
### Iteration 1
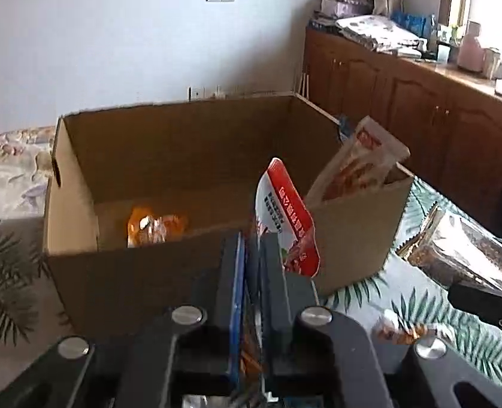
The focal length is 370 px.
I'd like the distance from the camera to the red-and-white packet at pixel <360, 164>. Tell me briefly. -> Maybe 35.0 cm.

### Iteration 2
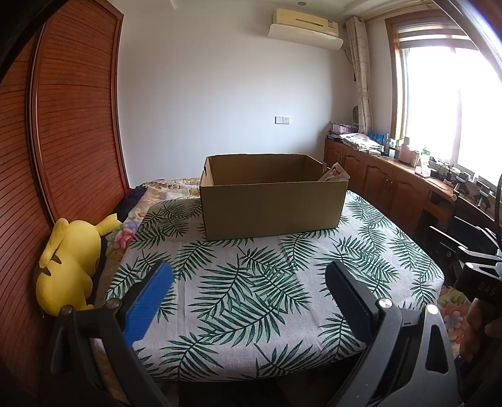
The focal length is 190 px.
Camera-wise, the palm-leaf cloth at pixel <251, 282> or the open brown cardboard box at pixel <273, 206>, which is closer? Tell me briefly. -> The palm-leaf cloth is closest.
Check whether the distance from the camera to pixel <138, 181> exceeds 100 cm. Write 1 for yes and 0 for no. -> 1
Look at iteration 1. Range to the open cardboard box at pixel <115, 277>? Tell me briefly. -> Somewhere near 22.9 cm.
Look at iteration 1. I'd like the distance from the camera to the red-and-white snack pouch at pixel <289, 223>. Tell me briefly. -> It's 14.5 cm away.
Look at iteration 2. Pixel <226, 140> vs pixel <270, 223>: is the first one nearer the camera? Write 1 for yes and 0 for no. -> 0
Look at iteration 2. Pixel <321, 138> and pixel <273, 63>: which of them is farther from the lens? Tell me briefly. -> Looks like pixel <321, 138>.
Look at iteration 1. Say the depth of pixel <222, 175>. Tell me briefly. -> It's 49.5 cm away.
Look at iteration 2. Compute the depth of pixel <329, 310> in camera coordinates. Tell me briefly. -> Close to 23.7 cm.
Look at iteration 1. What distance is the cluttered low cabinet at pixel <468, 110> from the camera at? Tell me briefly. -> It's about 124.1 cm away.
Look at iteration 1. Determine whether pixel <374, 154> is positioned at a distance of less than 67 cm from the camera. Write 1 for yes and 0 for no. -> 1
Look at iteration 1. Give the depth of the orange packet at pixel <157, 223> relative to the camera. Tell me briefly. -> Somewhere near 39.6 cm.
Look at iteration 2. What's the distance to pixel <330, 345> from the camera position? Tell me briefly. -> 18.6 cm.
